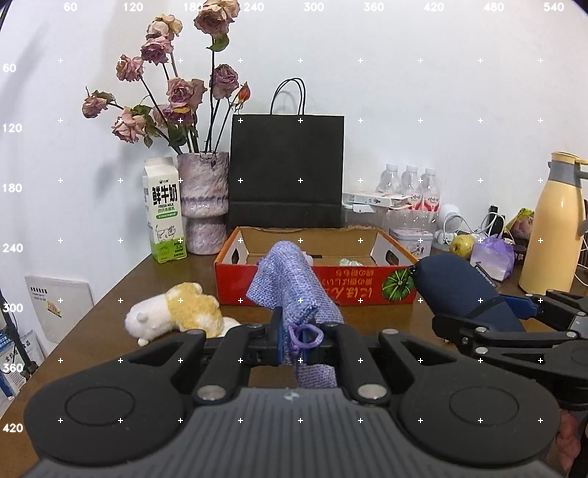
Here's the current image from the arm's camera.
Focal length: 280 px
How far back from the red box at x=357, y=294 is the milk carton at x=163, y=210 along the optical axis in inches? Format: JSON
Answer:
{"answer_in": 5.3}
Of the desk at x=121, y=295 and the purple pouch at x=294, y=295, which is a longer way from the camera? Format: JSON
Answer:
{"answer": "desk"}
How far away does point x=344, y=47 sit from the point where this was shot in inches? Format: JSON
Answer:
{"answer_in": 23.2}
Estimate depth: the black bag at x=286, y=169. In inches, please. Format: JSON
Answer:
{"answer_in": 23.0}
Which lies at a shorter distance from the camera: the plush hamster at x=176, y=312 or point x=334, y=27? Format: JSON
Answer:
{"answer": "plush hamster at x=176, y=312"}
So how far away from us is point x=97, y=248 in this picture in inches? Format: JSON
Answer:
{"answer_in": 28.6}
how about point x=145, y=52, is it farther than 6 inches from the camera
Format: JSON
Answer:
{"answer": true}
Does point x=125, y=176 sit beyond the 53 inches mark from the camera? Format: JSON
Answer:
{"answer": false}
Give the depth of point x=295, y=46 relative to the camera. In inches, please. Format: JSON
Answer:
{"answer_in": 23.0}
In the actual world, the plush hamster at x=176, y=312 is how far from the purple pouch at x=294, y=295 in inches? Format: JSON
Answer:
{"answer_in": 9.4}
